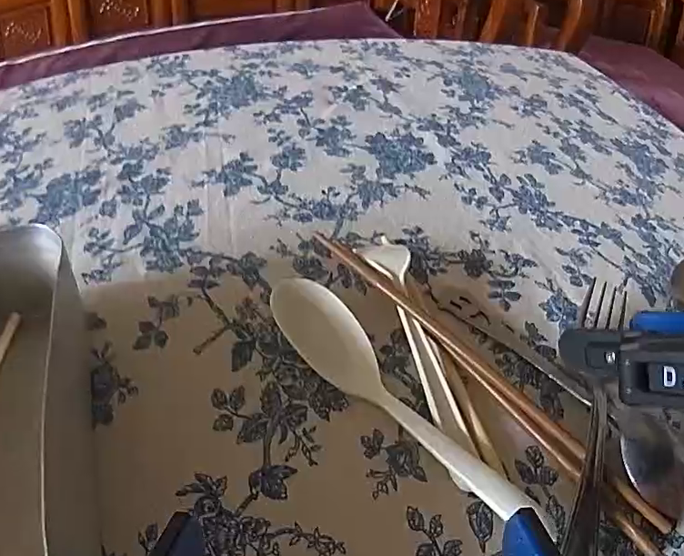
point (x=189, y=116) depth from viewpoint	43 cm.
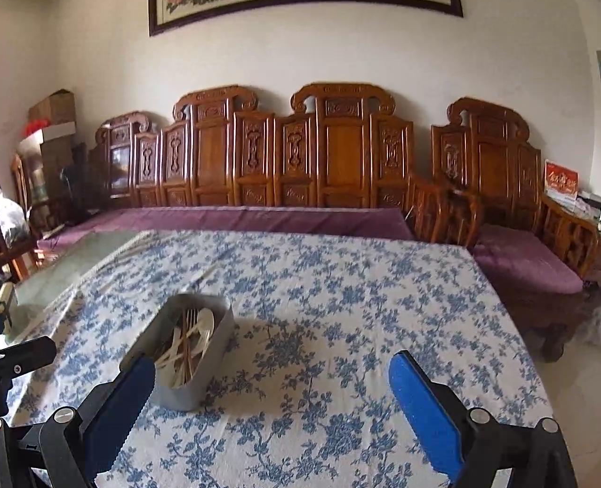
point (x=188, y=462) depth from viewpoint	25 cm.
